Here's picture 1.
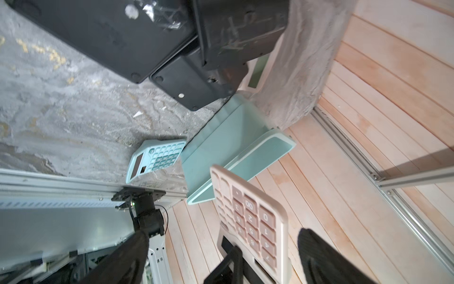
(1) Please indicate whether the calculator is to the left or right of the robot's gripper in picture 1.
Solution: Left.
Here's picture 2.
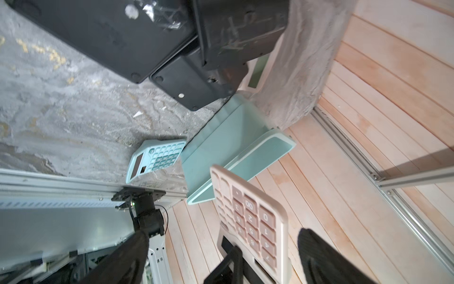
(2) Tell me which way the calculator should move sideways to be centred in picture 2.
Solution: Right.
